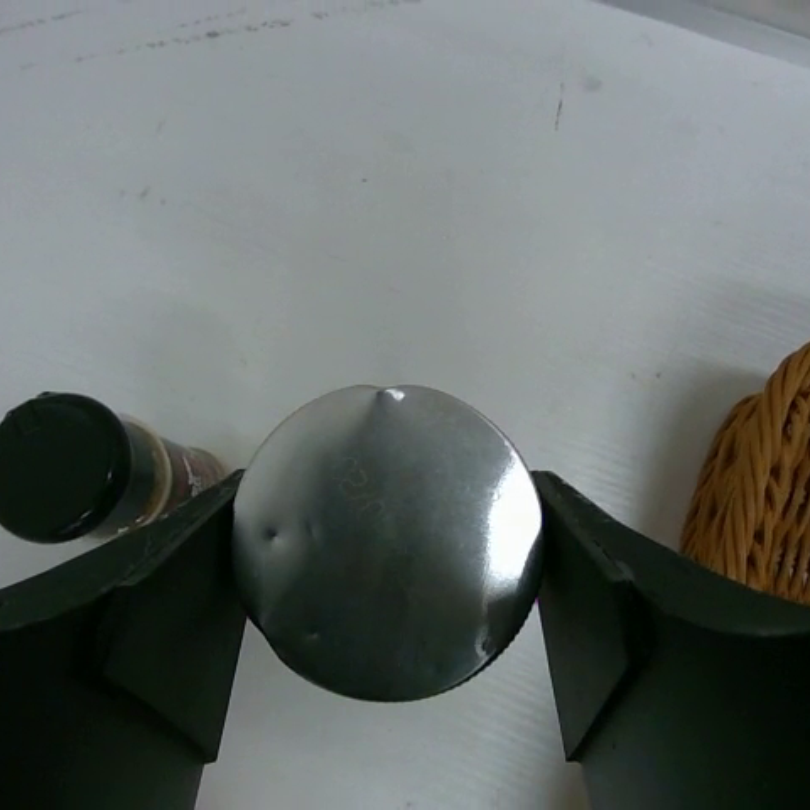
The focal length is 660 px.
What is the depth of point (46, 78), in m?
0.321
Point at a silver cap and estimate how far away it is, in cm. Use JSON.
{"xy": [387, 552], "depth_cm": 11.1}
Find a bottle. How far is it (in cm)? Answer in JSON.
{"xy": [73, 471], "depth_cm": 17.3}
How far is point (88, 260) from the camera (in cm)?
30.0
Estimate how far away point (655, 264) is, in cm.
29.3
